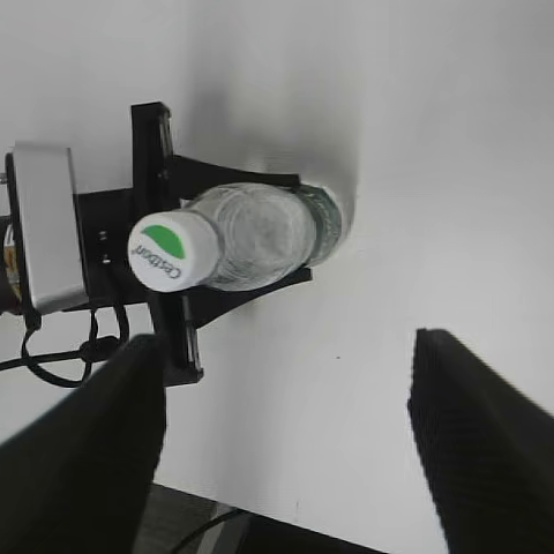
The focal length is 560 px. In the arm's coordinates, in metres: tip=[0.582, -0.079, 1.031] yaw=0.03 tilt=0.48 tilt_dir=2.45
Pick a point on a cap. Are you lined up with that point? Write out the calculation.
Cap: pixel (169, 251)
Spot straight below the gripper: (428, 254)
Error right in the picture ≈ -0.078 m
Error up in the picture ≈ 0.016 m
Picture right, in the arm's axes = (cos(yaw), sin(yaw)) = (cos(0.03), sin(0.03)) = (1.000, 0.030)
Picture up, in the arm's axes = (-sin(yaw), cos(yaw)) = (-0.030, 1.000)
Move = error right * picture right + error up * picture up = -0.078 * (1.000, 0.030) + 0.016 * (-0.030, 1.000) = (-0.078, 0.014) m
New position = tip + move = (0.582, -0.079) + (-0.078, 0.014) = (0.504, -0.065) m
Distance to move = sqrt((-0.078)^2 + 0.014^2) = 0.079 m
Lined up (within 0.02 m)? 0.079 >= 0.02, so no
